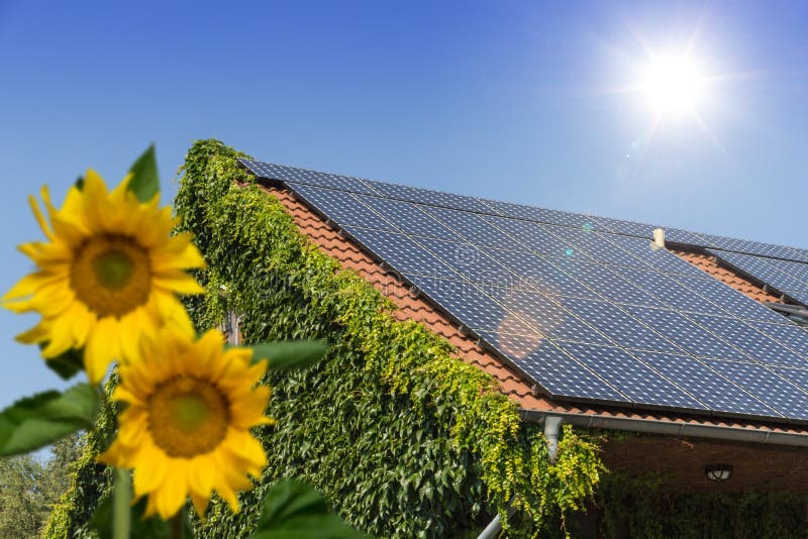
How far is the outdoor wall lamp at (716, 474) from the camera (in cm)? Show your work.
Edge pixels: (704, 472), (732, 472)
Real span ≈ 34.7 cm
Span in the image = 732 - 704 = 28 px
Focal length ≈ 960 px
Depth = focal length × real span / span in the image = 960 × 34.7 / 28 = 1189.7 cm
